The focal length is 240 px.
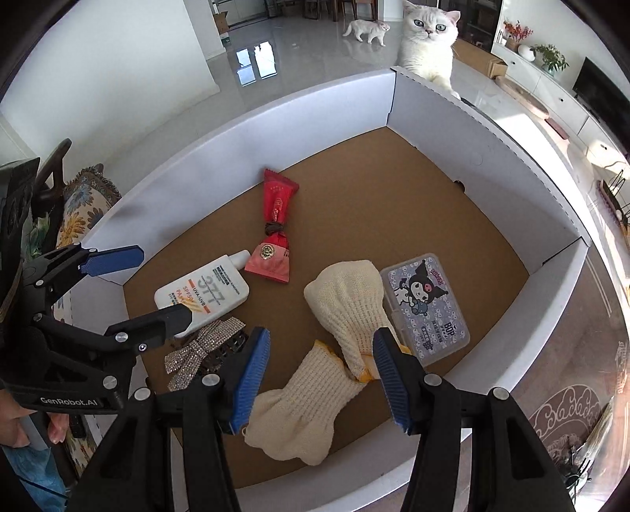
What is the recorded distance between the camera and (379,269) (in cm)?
22.4

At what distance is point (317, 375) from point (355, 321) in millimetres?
51

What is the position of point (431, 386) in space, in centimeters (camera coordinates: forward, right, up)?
(7.2, 4.0, -4.1)

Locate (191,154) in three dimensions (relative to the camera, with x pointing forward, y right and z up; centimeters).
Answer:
(18.7, -12.0, 10.9)

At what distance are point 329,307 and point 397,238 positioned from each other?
0.109 m

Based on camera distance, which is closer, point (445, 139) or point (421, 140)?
point (445, 139)

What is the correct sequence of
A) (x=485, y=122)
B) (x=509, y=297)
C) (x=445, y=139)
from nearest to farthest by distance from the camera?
(x=485, y=122)
(x=509, y=297)
(x=445, y=139)

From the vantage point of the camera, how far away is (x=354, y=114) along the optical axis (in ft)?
0.833

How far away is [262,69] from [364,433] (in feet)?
7.677

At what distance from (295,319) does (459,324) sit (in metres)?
0.142

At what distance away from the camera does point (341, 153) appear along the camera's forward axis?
280 mm

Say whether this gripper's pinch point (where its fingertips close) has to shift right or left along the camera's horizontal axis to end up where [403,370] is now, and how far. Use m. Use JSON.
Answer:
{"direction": "right", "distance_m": 0.031}

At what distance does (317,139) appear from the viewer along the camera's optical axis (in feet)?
0.859

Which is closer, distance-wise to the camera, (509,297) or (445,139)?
(509,297)

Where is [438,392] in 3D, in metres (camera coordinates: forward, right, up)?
(0.069, 0.041, -0.042)

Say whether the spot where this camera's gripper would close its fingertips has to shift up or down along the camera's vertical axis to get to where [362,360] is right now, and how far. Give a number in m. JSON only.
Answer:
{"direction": "down", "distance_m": 0.031}

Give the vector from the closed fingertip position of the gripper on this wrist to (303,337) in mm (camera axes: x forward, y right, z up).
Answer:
(78, -15, -23)

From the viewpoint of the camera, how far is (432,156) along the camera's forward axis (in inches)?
10.21

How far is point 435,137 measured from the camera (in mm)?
235

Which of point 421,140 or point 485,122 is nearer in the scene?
point 485,122

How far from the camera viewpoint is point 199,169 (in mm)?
205

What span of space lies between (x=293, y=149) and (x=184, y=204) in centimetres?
13.9

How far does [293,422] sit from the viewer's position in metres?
0.152

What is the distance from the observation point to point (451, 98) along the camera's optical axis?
0.592 feet

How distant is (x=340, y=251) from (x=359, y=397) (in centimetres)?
13.7

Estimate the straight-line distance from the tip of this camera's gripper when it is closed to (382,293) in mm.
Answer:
71

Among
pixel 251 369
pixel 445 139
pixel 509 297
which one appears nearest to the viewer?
pixel 251 369
